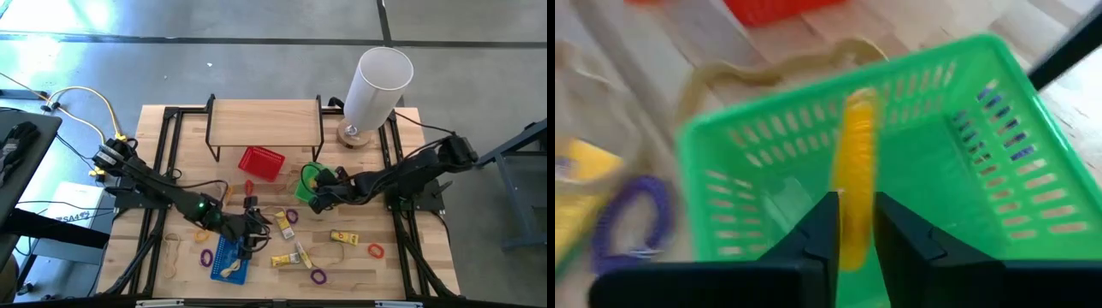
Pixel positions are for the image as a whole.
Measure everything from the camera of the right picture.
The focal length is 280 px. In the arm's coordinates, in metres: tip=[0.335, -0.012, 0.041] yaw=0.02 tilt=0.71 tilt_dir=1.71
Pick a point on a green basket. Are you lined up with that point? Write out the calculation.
Green basket: pixel (956, 184)
Spot straight below the gripper: (861, 200)
Offset right in the image ≈ 0.055 m
Offset up in the image ≈ 0.019 m
Image right, in the arm's axes = (cos(yaw), sin(yaw)) = (cos(0.02), sin(0.02)) = (1.000, 0.020)
Image up, in the arm's axes = (-sin(yaw), cos(yaw)) = (-0.020, 1.000)
Move = offset right × image right + offset up × image up = 0.055 × (1.000, 0.020) + 0.019 × (-0.020, 1.000) = (0.055, 0.020) m
Target = tip + move = (0.335, -0.012) + (0.055, 0.020) = (0.390, 0.008) m
Distance to move = √(0.055² + 0.020²) = 0.059 m
Lined up (within 0.02 m)? 0.059 ≥ 0.02, so no
